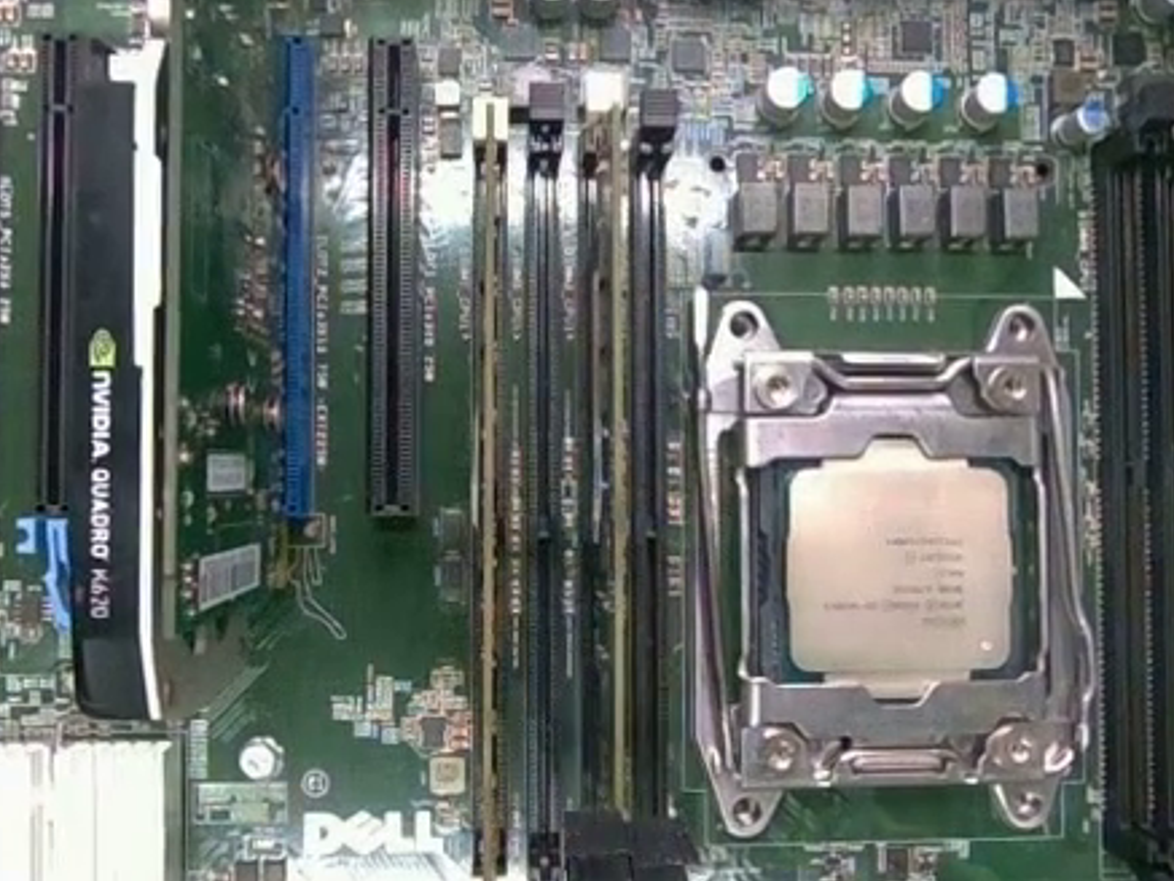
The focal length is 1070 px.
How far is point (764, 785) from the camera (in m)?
0.20
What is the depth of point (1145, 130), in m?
0.20
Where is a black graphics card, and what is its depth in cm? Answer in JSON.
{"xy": [108, 334], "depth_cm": 13.5}
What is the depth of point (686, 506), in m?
0.21
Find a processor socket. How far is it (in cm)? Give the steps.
Pixel: (898, 565)
Opposite edges: (891, 355), (891, 785)
Size in pixels = 785 - 355 = 430 px
Real size ~ 8.3 cm
Depth = focal length * real size / size in pixels = 1070 * 8.3 / 430 = 20.7 cm
